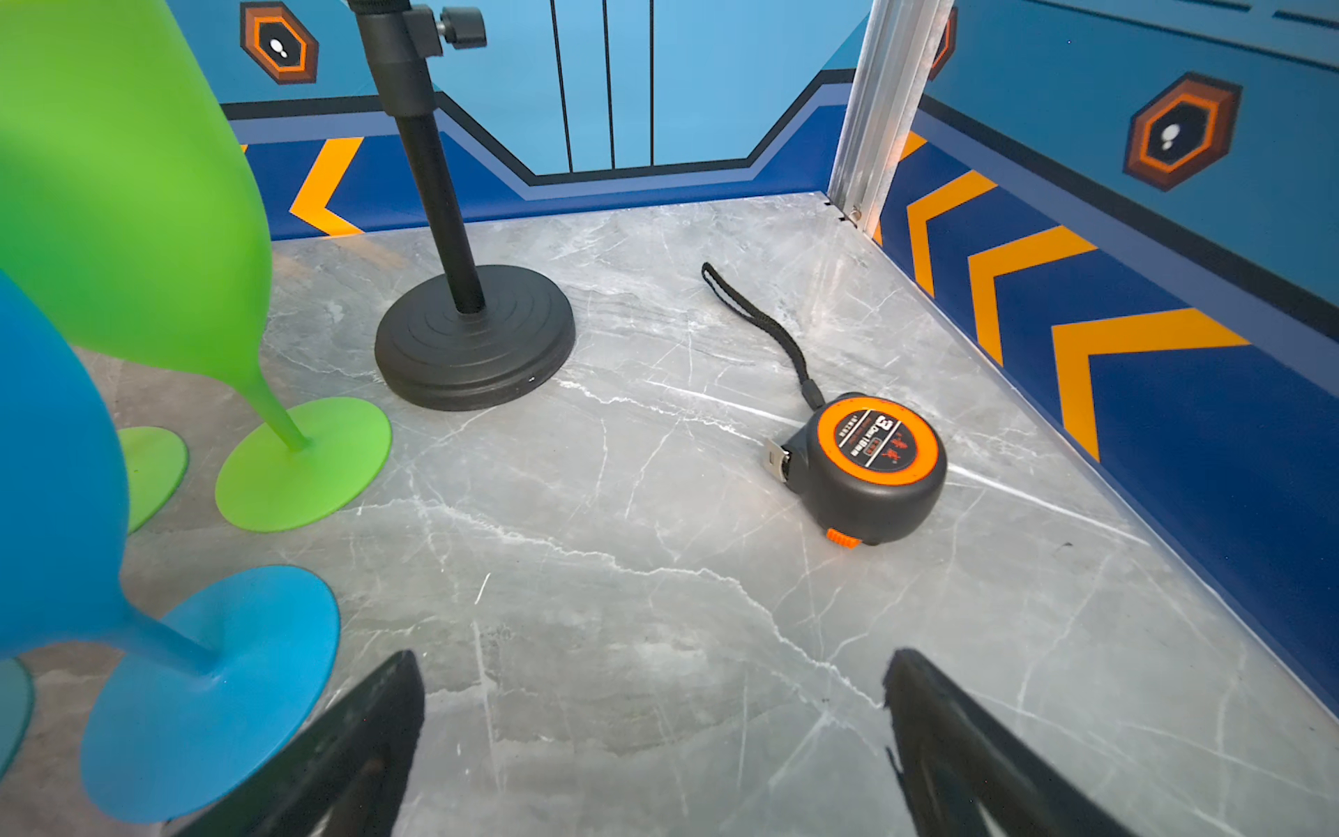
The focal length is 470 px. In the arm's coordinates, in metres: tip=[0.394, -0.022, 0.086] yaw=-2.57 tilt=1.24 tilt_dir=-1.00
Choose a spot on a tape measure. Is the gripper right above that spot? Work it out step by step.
Tape measure: pixel (873, 468)
Where the gripper would land: (649, 755)
Gap right in the image ≈ 0.086 m
Gap up in the image ≈ 0.078 m
Image right, in the arm's axes = (cos(yaw), sin(yaw)) = (cos(-2.57), sin(-2.57)) = (-0.841, -0.541)
Image up, in the arm's axes = (-sin(yaw), cos(yaw)) = (0.541, -0.841)
Move = gap right * image right + gap up * image up = 0.086 * (-0.841, -0.541) + 0.078 * (0.541, -0.841) = (-0.030, -0.112) m
New position = tip + move = (0.394, -0.022) + (-0.030, -0.112) = (0.364, -0.134) m
Length of the move = sqrt((-0.030)^2 + (-0.112)^2) = 0.116 m
Lined up (within 0.02 m)? 0.116 >= 0.02, so no
